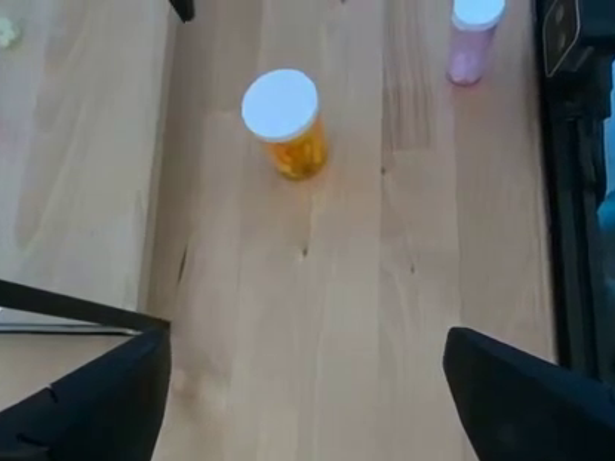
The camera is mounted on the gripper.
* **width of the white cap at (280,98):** 1.8 inches.
